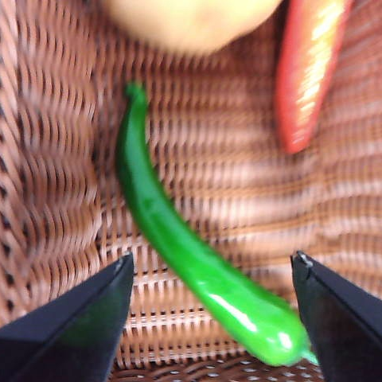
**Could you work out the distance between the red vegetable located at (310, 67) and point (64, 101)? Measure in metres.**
roughly 0.129 metres

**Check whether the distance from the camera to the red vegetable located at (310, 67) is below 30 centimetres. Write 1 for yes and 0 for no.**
1

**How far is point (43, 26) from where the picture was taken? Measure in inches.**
Roughly 6.6 inches from the viewpoint.

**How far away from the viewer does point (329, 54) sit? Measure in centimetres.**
Estimated at 19.2 centimetres.

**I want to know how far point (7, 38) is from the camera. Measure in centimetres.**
Its depth is about 14.7 centimetres.

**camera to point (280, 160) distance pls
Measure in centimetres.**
Estimated at 21.8 centimetres.

